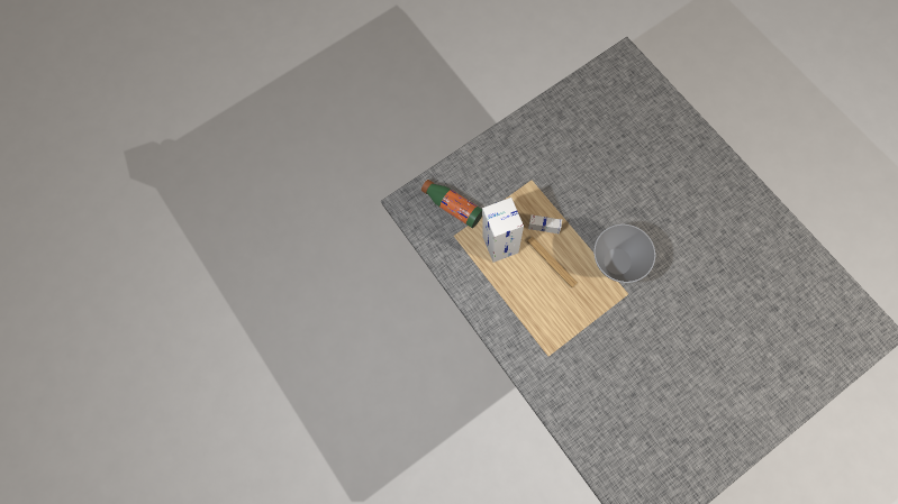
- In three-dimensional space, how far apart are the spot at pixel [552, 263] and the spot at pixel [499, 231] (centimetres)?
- Around 21 cm.
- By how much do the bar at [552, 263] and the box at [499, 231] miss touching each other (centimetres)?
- Around 3 cm.
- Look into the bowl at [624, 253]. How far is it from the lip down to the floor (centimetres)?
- Around 6 cm.
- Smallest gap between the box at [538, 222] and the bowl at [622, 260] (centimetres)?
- Around 8 cm.
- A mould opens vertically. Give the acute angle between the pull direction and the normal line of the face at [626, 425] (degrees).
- Around 0°.
